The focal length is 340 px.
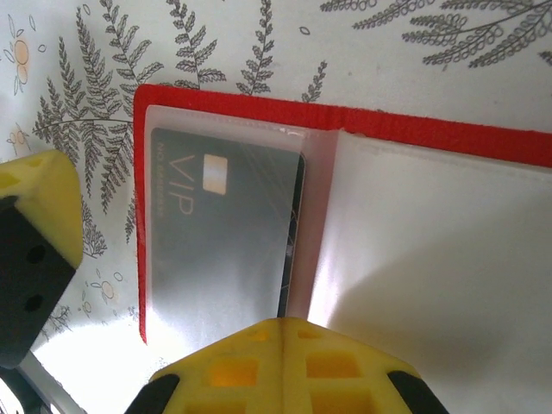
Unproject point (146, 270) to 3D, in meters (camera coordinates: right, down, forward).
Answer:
(-0.054, 0.026, 0.136)

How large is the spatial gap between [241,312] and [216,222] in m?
0.030

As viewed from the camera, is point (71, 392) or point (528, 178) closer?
point (528, 178)

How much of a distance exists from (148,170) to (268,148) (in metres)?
0.052

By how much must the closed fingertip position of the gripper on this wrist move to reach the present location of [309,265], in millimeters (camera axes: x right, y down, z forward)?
(8, -19, 3)

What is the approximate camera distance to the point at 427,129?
0.076 metres

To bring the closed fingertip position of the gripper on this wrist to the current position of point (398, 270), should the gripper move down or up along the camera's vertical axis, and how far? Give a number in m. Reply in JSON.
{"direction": "up", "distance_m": 0.020}

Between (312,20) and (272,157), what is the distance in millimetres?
37

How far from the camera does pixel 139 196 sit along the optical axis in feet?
0.425

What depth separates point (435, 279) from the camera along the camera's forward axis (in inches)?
3.08

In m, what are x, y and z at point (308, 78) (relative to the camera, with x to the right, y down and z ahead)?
(0.008, -0.034, 0.090)

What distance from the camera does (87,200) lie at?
0.157 metres

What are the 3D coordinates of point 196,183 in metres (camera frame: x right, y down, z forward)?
(-0.027, -0.008, 0.109)

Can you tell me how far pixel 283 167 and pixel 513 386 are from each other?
0.075 metres

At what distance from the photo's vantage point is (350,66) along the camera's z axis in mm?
83

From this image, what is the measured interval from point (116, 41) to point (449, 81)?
117mm

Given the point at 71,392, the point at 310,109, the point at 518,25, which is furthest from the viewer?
the point at 71,392

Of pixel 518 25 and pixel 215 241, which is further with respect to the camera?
pixel 215 241

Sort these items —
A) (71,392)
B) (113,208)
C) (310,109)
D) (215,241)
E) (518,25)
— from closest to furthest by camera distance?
(518,25) < (310,109) < (215,241) < (113,208) < (71,392)

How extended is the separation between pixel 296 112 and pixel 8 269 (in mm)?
93

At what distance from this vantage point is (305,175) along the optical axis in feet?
0.293

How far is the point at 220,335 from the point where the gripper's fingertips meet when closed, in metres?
0.035

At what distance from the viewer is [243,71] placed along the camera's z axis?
0.099 meters

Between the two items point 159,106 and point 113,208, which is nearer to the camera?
point 159,106

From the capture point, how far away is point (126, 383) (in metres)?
0.172

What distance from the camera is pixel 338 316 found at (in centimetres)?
9.4

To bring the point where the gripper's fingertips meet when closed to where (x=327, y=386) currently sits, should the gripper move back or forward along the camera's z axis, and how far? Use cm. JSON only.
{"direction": "back", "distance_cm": 3.4}
